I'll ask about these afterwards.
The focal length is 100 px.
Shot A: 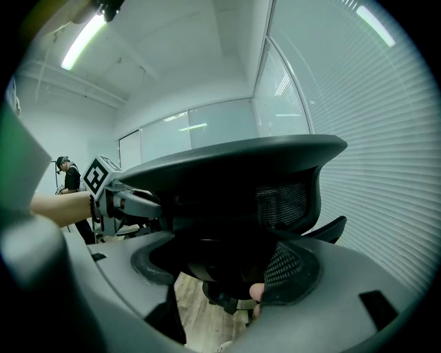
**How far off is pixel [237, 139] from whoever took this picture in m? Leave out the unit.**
1.77

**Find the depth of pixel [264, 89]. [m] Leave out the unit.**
1.08

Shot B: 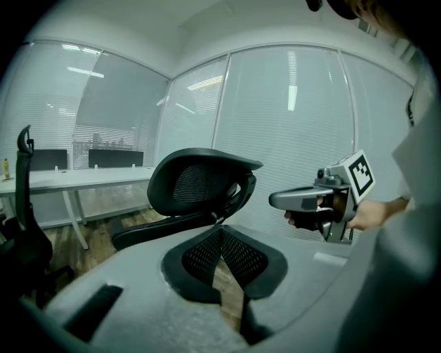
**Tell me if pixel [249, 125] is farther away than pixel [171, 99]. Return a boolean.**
false

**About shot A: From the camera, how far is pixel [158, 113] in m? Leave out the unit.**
1.88

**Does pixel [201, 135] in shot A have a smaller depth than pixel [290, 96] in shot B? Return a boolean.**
false

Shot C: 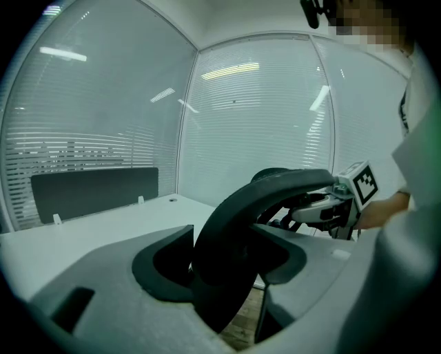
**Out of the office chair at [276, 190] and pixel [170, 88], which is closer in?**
office chair at [276, 190]

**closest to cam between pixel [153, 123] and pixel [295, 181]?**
pixel [295, 181]

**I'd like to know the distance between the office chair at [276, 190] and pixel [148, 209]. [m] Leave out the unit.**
0.75

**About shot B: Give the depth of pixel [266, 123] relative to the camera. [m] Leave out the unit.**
0.75

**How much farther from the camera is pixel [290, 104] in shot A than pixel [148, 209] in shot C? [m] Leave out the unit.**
0.13

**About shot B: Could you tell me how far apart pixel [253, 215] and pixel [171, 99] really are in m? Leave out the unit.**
1.99

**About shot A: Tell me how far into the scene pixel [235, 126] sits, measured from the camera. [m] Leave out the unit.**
1.76

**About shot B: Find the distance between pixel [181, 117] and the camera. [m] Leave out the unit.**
1.25

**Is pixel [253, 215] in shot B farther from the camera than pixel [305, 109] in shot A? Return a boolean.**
true

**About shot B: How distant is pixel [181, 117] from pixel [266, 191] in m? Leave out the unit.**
1.34

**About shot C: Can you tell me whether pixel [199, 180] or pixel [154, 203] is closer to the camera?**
pixel [154, 203]

